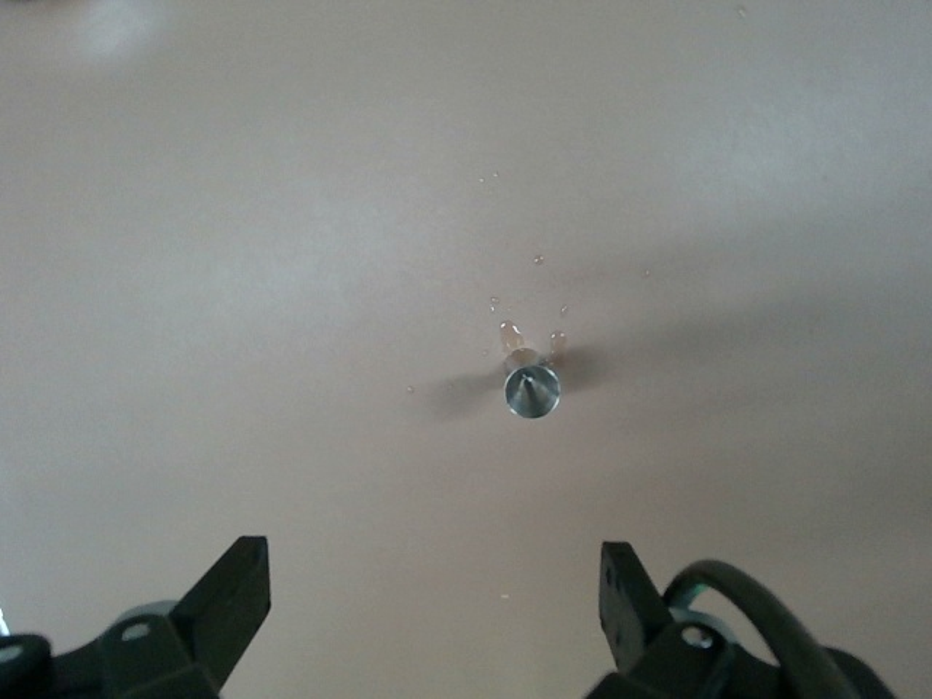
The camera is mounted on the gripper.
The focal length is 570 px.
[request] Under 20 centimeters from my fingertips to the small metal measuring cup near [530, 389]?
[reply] no
